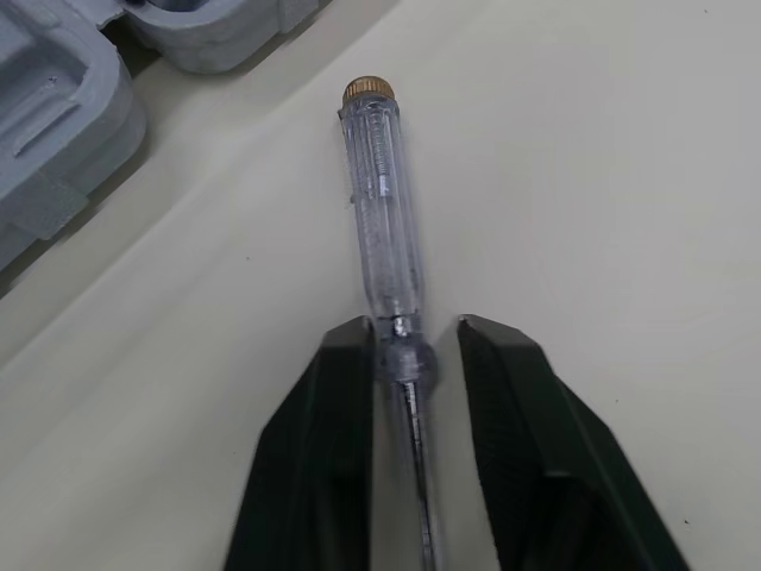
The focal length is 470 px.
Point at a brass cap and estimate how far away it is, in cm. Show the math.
Position in the image: (369, 83)
Opposite edges: (345, 91), (390, 86)
Apparent size = sqrt((390 - 345)^2 + (91 - 86)^2) = 45 px
Real size: about 1.0 cm
Depth = focal length * real size / apparent size = 470 * 1.0 / 45 = 10.4 cm
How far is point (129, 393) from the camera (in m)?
0.100
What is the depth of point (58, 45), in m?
0.097
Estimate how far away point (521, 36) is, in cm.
12.6
